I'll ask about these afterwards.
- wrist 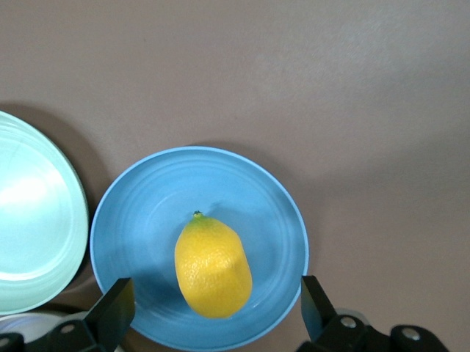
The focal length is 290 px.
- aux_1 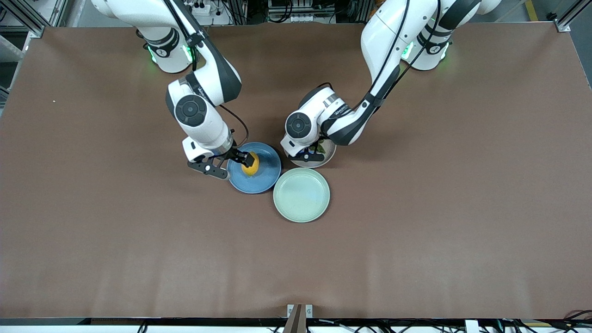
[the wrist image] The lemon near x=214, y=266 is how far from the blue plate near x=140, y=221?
9.3 cm
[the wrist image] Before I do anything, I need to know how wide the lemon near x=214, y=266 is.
5.8 cm
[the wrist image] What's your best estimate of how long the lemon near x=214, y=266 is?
8.9 cm
